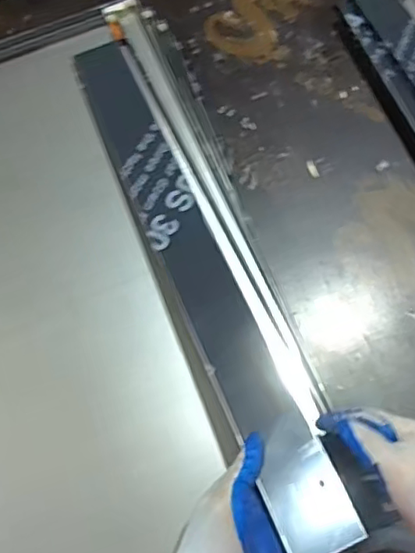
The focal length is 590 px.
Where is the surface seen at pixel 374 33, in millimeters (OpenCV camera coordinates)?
(237, -343, 810)

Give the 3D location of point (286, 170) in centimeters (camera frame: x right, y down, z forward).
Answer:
(11.0, -14.8, 81.4)

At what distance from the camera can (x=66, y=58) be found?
2.721 ft

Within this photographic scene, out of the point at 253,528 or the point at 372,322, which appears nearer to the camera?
the point at 253,528

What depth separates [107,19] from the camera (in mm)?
815

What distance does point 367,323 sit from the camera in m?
0.747

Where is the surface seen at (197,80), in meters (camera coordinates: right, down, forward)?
(-0.014, -0.283, 0.839)

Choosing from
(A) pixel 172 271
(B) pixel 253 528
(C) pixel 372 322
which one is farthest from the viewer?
(C) pixel 372 322

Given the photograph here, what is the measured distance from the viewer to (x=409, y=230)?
77.7 cm

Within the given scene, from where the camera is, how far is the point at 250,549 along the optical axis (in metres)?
0.498

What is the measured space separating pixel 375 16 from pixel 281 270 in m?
0.393

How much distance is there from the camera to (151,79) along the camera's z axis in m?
0.778

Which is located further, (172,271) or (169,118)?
(169,118)

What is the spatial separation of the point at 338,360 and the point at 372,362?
4.2cm

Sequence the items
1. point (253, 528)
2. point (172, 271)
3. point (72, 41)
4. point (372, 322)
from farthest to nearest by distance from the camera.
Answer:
point (72, 41) → point (372, 322) → point (172, 271) → point (253, 528)

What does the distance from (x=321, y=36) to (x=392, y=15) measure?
105 millimetres

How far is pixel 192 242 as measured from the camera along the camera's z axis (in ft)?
2.183

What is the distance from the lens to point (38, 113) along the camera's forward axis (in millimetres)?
843

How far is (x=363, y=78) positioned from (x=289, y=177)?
0.192 metres

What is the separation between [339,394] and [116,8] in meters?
0.603

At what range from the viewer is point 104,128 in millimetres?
765

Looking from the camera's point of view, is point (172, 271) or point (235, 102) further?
point (235, 102)

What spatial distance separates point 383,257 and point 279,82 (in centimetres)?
30.1
